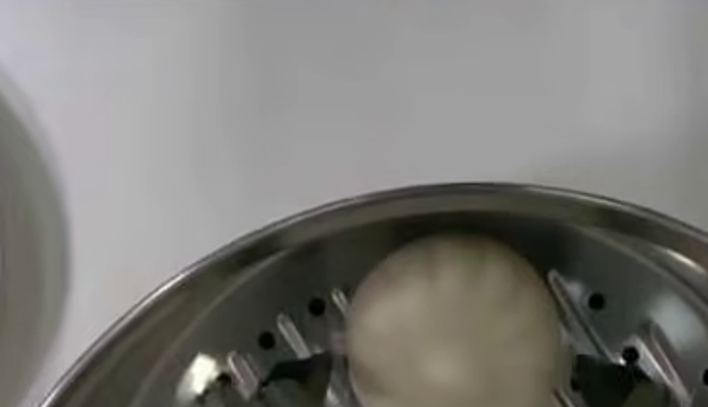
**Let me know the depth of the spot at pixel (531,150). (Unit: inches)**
15.4 in.

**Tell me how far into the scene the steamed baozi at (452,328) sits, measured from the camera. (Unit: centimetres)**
22.7 cm.

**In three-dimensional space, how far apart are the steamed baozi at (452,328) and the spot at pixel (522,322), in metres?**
0.026 m.

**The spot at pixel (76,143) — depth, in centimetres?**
41.0 cm.

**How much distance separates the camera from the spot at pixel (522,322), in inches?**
8.9 in.

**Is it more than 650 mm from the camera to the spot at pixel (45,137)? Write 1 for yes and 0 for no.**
0

